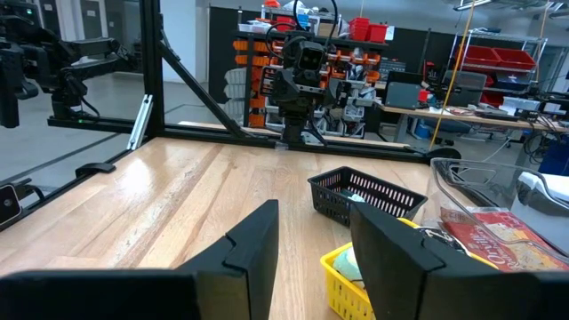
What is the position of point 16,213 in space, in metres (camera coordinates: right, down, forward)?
(-0.348, 0.067, 0.369)

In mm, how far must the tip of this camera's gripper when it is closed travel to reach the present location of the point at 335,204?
326

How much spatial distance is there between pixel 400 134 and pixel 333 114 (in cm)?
68.3

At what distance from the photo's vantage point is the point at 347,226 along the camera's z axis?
1.409 ft

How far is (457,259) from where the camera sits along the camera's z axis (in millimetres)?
62

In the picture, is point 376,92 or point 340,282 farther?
point 376,92

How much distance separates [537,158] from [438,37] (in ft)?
7.715

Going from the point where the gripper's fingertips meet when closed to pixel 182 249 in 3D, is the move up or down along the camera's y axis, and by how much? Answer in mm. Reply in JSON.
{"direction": "down", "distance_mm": 88}

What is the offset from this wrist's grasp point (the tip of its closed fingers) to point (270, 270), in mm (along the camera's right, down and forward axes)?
(-15, 14, -24)

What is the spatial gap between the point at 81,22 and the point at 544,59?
686.9cm

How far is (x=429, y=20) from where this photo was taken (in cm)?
412.0

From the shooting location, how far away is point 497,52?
4.077 m

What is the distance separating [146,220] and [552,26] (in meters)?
5.934

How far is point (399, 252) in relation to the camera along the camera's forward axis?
6.8 centimetres

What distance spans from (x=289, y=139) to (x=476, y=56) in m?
4.554

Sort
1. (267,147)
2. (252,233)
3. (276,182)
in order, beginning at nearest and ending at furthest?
(252,233) < (276,182) < (267,147)

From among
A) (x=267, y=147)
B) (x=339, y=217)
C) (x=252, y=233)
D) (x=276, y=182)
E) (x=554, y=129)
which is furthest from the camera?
(x=554, y=129)

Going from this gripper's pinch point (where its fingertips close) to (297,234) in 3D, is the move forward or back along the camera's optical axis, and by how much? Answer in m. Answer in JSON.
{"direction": "forward", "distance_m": 0.295}

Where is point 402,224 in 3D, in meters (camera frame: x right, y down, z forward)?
(0.033, 0.018, 0.081)

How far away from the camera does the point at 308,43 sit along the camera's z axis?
0.560m

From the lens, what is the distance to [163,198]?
458mm

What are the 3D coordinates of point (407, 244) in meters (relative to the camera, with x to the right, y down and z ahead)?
(0.029, 0.020, 0.070)

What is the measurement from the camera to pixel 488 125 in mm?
2215

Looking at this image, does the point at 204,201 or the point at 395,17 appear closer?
the point at 204,201

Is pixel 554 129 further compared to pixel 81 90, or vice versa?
pixel 554 129

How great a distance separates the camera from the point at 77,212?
39.5cm

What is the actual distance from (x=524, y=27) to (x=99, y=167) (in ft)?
18.994
